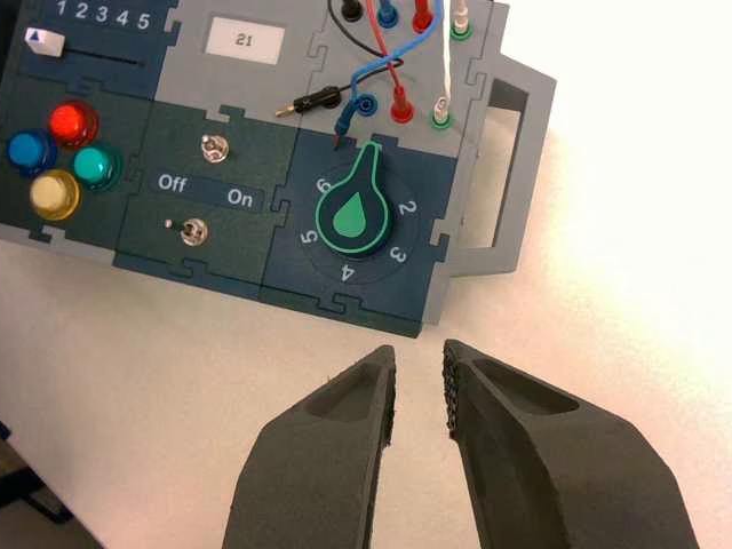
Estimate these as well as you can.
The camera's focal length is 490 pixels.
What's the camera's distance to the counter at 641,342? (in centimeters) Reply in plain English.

Estimated at 35.0 centimetres.

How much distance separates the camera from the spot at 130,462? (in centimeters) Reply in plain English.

I'd estimate 40.8 centimetres.

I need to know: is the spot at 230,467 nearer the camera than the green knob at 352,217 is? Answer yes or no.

no

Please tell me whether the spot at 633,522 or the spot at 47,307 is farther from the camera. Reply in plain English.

The farther one is the spot at 47,307.

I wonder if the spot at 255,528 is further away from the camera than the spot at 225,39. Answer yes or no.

no

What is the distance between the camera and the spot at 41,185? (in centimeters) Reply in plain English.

Estimated at 32.3 centimetres.

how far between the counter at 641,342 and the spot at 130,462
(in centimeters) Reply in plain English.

That's roughly 41.4 centimetres.

